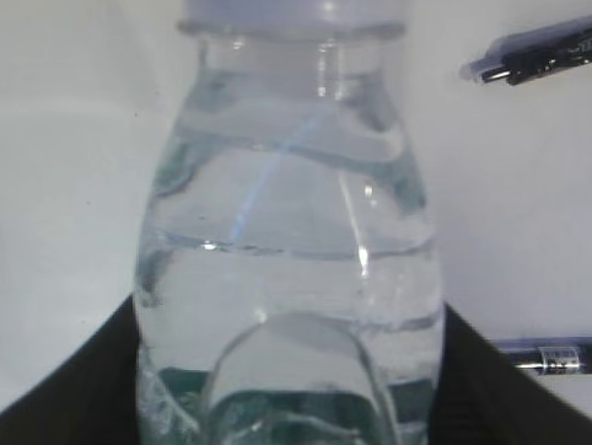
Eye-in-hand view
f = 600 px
Which is nearer to us in this shot, point <472, 278> or point <81, 69>? Reply in plain English. Comparing how far point <472, 278> and point <81, 69> are from the camera, the nearer is point <81, 69>.
What depth does the camera see point <509, 312> at? Reply in plain English. Point <509, 312> appears at a camera distance of 9.9 inches.
Give the depth of point <542, 228> relative to the camera. Reply in plain English. The picture puts point <542, 228> at a depth of 9.4 inches.
